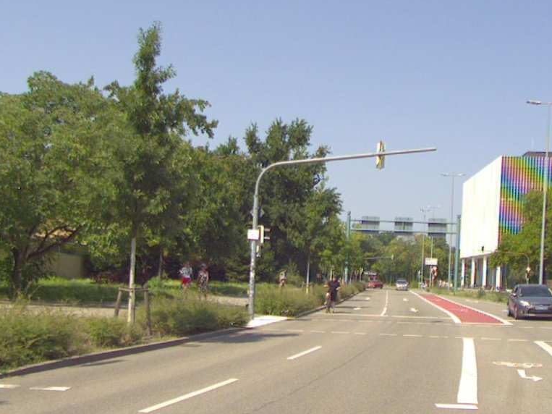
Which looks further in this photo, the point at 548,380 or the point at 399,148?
the point at 399,148

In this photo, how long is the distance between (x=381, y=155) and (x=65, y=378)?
16.2 m

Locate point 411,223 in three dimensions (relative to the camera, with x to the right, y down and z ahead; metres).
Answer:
(13.25, 1.66, 71.55)

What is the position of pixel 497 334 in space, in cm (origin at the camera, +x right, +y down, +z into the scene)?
(621, 346, 2025)

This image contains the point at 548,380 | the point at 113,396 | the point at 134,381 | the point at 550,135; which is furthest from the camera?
the point at 550,135

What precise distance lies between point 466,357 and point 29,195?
586 inches

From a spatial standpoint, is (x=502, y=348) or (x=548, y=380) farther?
(x=502, y=348)

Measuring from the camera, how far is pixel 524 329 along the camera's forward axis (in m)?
22.5

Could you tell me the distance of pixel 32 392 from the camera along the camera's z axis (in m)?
8.71

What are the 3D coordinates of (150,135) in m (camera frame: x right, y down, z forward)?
(-2.69, -1.45, 15.44)

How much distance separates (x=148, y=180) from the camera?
1567 cm

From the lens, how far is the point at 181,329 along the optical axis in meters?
17.0

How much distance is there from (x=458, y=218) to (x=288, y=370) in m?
62.2

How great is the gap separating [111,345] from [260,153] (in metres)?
66.4

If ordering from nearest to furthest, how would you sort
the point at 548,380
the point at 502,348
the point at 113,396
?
the point at 113,396
the point at 548,380
the point at 502,348

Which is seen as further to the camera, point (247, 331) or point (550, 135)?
point (550, 135)

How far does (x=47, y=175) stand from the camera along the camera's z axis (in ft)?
76.5

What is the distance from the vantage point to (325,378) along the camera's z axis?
1064 cm

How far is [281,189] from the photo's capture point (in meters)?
79.5

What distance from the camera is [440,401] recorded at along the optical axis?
28.9 ft

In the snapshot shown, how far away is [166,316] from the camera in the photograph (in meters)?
16.6

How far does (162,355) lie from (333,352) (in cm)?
356

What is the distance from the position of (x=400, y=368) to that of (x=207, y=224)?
89.9 ft
